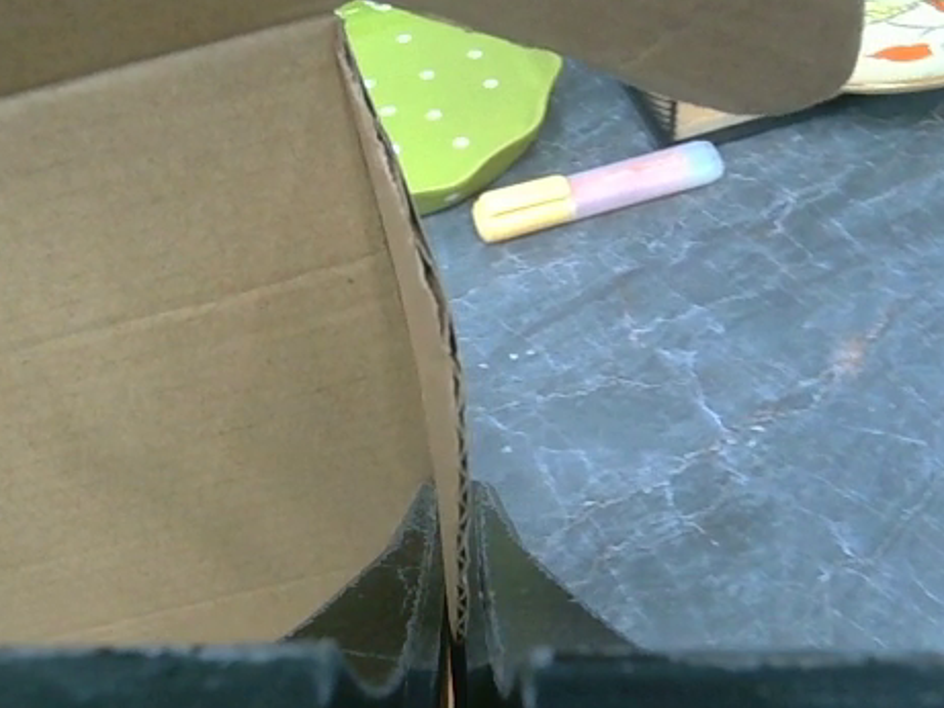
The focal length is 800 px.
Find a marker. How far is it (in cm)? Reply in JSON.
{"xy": [517, 211], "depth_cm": 36.8}
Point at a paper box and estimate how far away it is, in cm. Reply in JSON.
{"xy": [138, 371], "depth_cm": 14.4}
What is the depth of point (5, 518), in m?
0.152
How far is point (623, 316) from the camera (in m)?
0.346
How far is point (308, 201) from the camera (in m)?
0.131
